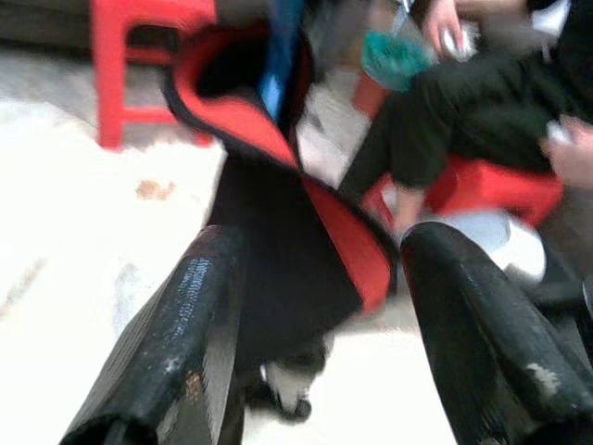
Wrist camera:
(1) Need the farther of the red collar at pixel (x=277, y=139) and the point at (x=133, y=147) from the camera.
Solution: point at (x=133, y=147)
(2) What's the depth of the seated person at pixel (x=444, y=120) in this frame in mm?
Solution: 895
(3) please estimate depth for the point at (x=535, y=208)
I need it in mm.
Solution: 1108
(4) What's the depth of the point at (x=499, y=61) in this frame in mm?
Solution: 909
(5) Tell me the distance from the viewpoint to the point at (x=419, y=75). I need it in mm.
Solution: 890
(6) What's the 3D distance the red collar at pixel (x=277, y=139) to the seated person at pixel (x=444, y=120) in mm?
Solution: 865
